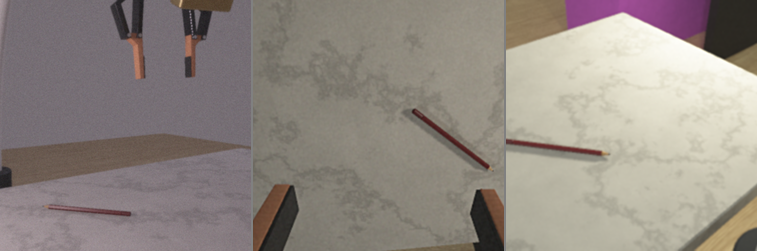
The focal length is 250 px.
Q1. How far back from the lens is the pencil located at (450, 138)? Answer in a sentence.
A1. The distance between the lens and the pencil located at (450, 138) is 31.6 centimetres.

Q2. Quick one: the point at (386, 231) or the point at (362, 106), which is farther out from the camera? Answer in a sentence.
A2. Of the point at (362, 106) and the point at (386, 231), the one farther from the camera is the point at (386, 231).

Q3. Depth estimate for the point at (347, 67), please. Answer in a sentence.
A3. The camera sees the point at (347, 67) at a depth of 28.9 centimetres.

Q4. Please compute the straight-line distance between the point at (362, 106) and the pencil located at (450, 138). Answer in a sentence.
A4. The distance from the point at (362, 106) to the pencil located at (450, 138) is 11.9 centimetres.

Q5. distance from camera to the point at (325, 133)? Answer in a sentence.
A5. In camera coordinates, the point at (325, 133) has a depth of 33.6 centimetres.

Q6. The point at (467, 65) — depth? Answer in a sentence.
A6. The range from the camera to the point at (467, 65) is 27.4 centimetres.

